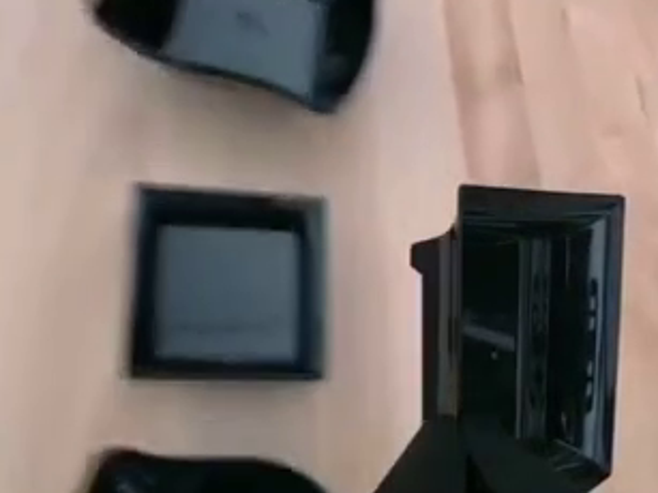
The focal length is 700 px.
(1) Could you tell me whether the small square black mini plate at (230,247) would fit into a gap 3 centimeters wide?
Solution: No
